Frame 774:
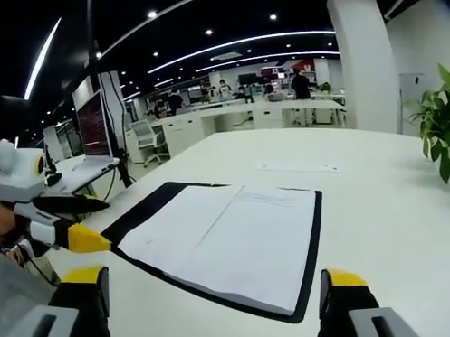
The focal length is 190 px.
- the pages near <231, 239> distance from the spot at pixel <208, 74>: 6.26 meters.
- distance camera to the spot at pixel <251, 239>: 0.31 meters.
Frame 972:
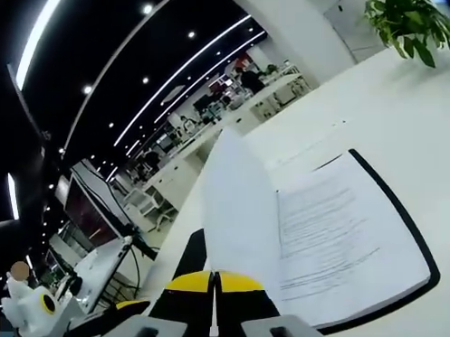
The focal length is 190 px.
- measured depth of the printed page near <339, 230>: 0.22 meters.
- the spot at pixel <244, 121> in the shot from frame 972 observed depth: 2.32 meters.
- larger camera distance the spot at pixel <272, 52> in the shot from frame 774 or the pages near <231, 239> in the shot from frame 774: The spot at pixel <272, 52> in the shot from frame 774.
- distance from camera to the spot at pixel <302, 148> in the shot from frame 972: 0.50 meters.
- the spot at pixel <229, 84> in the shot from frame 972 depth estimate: 4.79 meters.
